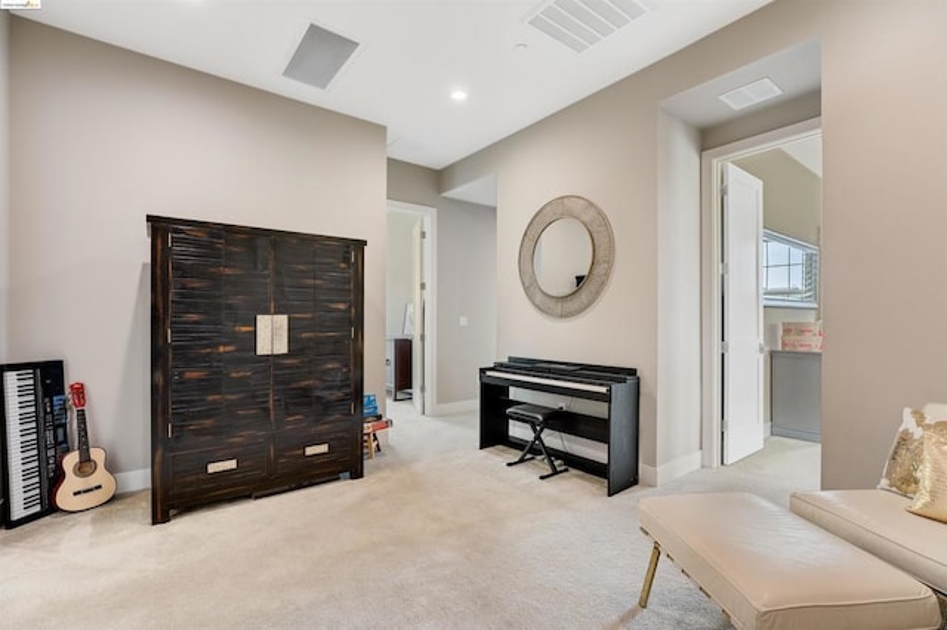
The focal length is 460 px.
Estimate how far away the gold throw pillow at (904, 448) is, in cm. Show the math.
Opposite edges: (921, 411), (895, 493)
True span ≈ 35.6 cm
Span in pixels = √((921 − 895)² + (493 − 411)²) = 86 px
Depth = focal length × true span ÷ span in pixels = 460 × 35.6 ÷ 86 = 190.4 cm
